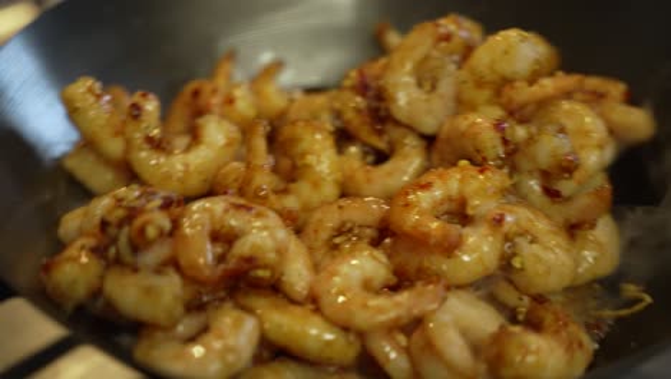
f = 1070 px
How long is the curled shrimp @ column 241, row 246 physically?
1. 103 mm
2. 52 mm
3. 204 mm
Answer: 2. 52 mm
